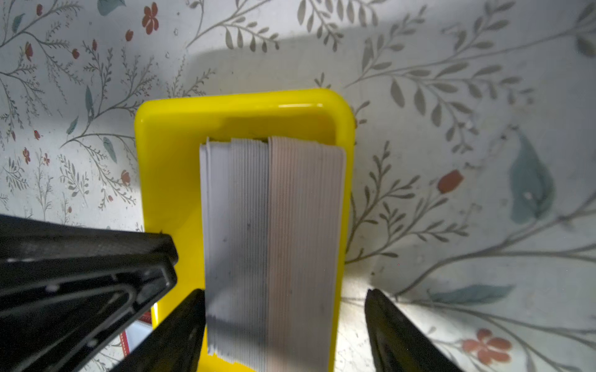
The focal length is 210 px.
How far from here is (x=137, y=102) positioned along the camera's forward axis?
0.492 feet

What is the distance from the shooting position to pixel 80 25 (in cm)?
16.3

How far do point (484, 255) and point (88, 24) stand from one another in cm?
28.0

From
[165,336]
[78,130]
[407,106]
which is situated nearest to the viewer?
[165,336]

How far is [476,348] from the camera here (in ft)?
0.29

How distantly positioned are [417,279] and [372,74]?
88 mm

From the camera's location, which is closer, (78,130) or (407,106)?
(407,106)

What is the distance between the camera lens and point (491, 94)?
77 millimetres

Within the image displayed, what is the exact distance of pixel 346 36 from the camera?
0.09 meters

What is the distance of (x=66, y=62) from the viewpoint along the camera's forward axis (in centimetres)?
17.6

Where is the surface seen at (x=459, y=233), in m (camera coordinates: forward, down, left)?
(0.086, 0.020, -0.071)

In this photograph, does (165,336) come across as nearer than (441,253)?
Yes

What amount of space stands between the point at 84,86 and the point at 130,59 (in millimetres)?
63

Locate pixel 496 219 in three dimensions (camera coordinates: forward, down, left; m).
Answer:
(0.081, 0.013, -0.081)

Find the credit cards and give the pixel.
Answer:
(274, 225)

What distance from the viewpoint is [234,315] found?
0.08 m

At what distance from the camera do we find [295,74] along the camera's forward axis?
103 millimetres

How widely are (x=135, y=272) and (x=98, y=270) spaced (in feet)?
0.04
